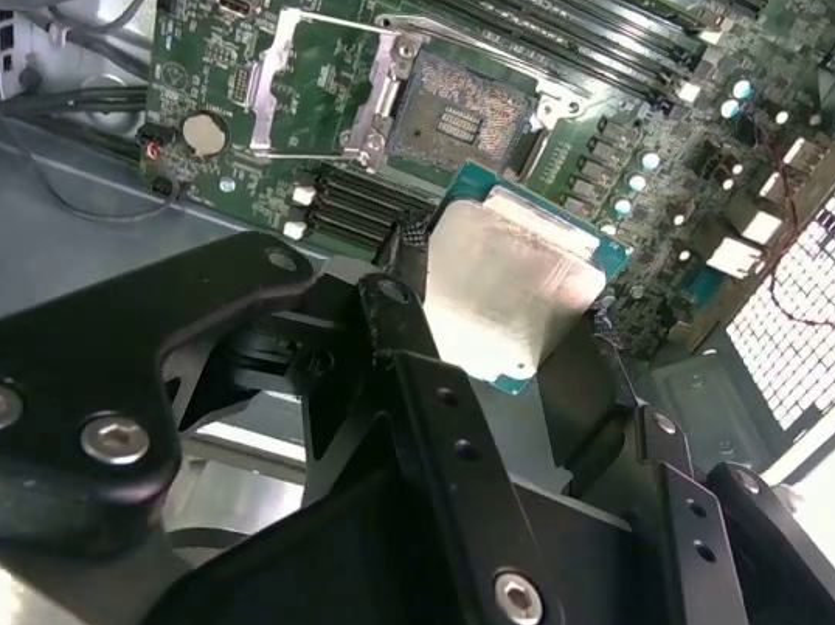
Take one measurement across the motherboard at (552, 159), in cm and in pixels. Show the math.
Real span ≈ 32.7 cm
Endpoints: (145, 159), (820, 159)
Span in the image = 820 - 145 = 675 px
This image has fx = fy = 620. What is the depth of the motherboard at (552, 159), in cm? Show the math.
Distance from the camera = focal length × real span / span in the image = 620 × 32.7 / 675 = 30.0 cm
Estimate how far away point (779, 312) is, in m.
0.28
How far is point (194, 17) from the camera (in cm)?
27.2
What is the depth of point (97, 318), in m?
0.07
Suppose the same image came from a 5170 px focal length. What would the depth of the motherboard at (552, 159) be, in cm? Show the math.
Distance from the camera = focal length × real span / span in the image = 5170 × 32.7 / 675 = 250.5 cm
